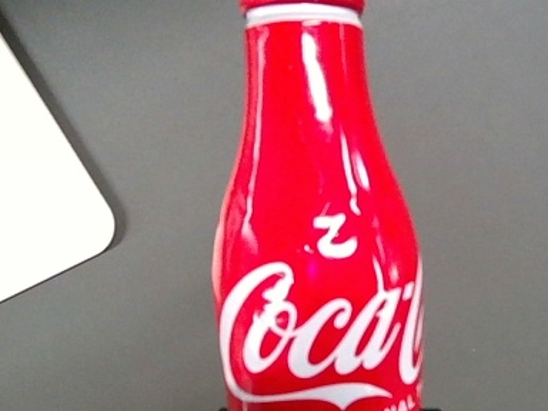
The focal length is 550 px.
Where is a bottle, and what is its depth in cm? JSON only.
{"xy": [317, 257], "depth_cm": 10.8}
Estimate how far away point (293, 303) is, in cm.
10.8
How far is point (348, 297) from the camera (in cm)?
10.9
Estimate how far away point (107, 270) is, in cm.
54.9
